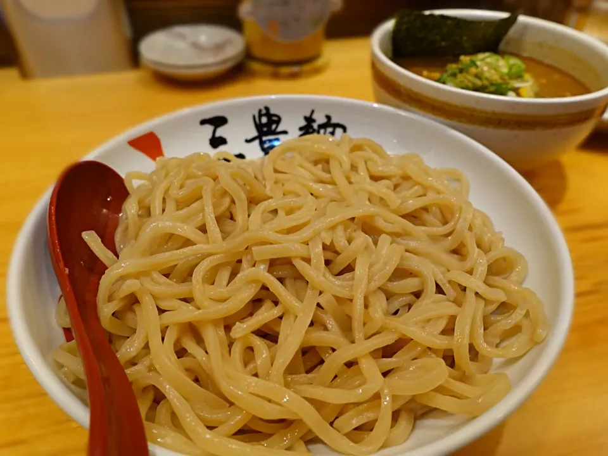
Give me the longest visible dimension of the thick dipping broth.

about 0.128 m

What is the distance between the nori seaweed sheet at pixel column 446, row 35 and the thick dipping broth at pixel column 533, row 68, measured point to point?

about 0.061 m

